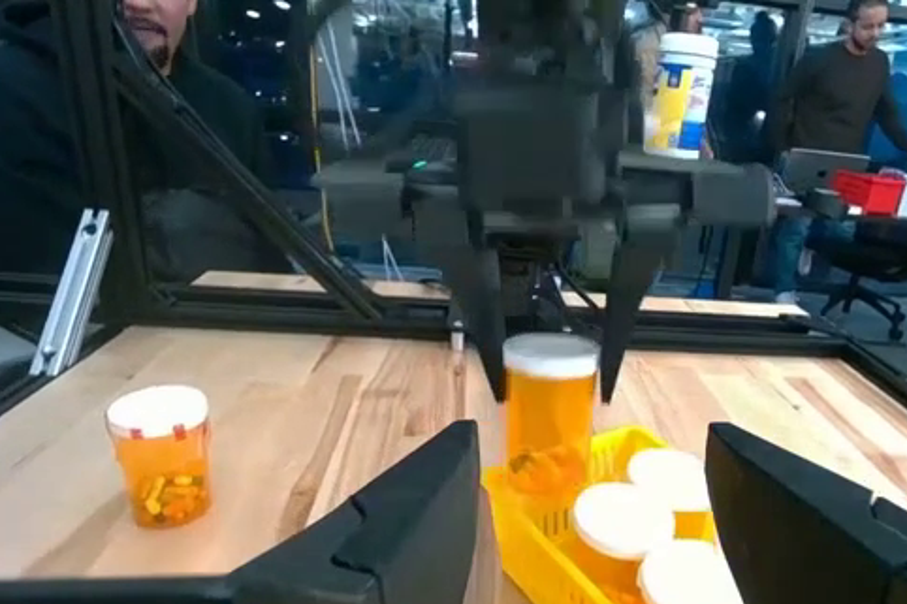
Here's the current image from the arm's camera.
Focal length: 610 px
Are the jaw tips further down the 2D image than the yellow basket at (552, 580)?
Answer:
No.
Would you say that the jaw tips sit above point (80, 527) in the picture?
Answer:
Yes.
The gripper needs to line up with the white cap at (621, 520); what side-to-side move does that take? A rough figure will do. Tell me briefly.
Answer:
Approximately 1 inch right.
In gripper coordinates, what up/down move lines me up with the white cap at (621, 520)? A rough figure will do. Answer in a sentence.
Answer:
It's 5 inches down in the gripper's frame.
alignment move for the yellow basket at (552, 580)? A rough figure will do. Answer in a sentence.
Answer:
Translate 0 inches left and 5 inches down.
